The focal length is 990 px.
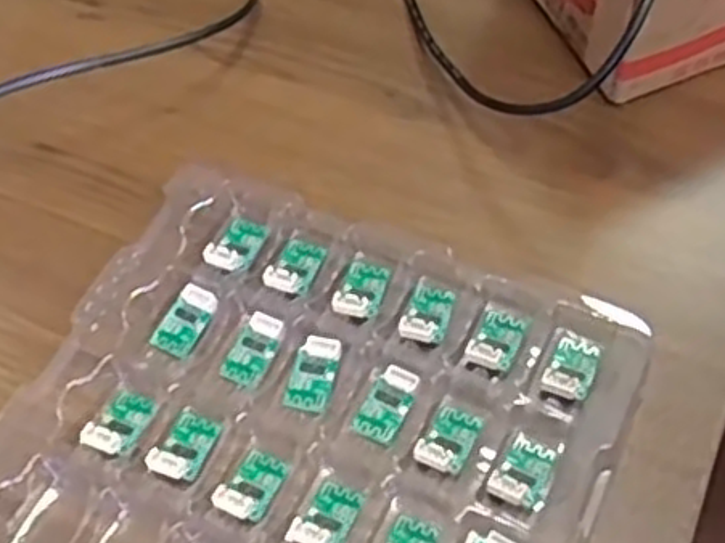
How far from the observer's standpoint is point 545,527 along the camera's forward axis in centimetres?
34.7

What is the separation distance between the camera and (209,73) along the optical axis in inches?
19.02

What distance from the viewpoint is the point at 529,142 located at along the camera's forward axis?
1.476 ft

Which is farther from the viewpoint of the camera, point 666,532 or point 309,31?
point 309,31

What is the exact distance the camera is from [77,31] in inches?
19.84

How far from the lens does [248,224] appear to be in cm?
42.6

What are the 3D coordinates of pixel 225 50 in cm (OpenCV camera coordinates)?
(-6.7, -10.9, 49.0)

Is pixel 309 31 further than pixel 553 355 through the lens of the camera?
Yes

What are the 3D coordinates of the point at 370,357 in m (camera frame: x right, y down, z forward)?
(0.003, 0.033, 0.382)

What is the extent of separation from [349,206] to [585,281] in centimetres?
10.7

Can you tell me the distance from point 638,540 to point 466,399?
80 mm

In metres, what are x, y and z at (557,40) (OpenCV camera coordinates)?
(0.095, -0.112, 0.477)

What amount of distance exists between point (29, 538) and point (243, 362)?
10.1cm

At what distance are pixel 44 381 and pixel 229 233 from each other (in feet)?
0.31

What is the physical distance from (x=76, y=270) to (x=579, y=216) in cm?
21.8

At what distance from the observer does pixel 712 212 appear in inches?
16.75

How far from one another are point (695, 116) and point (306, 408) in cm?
22.7

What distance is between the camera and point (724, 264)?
1.347 ft

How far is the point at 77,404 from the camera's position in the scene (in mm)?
382

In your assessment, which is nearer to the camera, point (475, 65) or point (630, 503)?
point (630, 503)

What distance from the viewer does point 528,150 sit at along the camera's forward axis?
1.467ft
